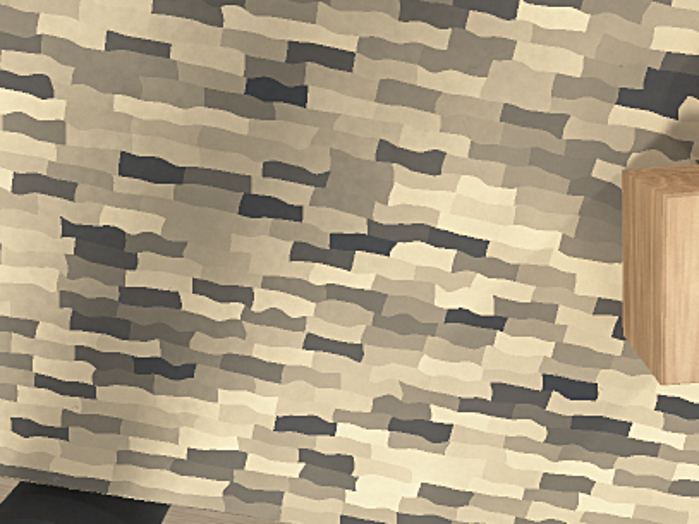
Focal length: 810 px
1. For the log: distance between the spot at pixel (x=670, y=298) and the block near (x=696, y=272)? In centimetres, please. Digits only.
1.5
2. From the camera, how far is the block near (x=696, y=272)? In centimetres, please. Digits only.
32.8
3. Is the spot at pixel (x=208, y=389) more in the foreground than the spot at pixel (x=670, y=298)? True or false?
False
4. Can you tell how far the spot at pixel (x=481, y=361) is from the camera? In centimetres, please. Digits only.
41.7
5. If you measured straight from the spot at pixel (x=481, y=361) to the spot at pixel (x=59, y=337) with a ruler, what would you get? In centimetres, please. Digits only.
22.0
